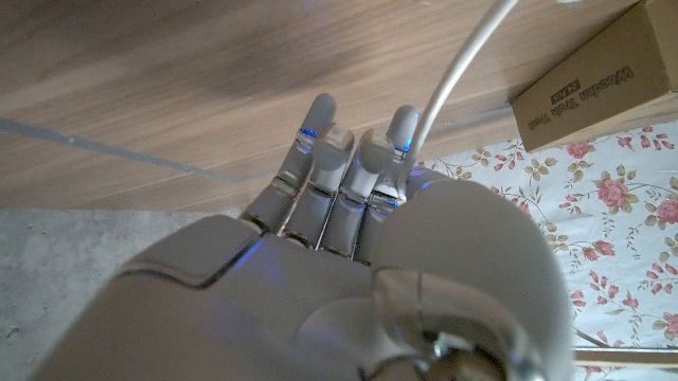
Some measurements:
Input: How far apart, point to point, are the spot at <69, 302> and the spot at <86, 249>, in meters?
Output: 0.071 m
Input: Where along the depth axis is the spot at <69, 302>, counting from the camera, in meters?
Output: 0.333 m
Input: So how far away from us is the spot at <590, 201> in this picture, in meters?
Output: 0.545 m
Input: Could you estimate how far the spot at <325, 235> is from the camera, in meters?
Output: 0.104 m
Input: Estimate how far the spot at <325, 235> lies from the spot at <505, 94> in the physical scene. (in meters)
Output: 0.303 m
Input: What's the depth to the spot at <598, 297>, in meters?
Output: 0.533 m
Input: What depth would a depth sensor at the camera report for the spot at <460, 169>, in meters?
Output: 0.602 m
